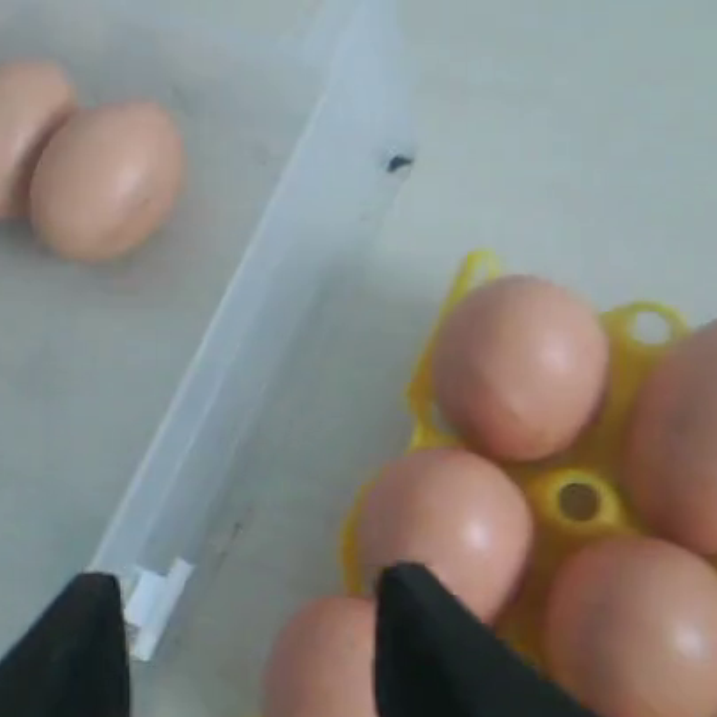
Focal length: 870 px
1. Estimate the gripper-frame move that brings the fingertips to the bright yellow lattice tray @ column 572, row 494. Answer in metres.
Right: 0.080 metres, then down: 0.024 metres, then forward: 0.088 metres.
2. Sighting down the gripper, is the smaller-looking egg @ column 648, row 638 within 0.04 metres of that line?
No.
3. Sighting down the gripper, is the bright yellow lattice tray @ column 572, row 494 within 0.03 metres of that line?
No.
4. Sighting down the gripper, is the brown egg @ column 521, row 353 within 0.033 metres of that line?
No.
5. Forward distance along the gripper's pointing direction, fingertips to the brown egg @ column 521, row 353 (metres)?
0.091 metres.
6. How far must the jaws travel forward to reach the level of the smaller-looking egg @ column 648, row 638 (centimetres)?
4.6 centimetres.
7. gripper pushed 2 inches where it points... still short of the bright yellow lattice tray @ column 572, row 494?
Yes.
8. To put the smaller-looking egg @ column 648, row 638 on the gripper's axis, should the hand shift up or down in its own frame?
Down.
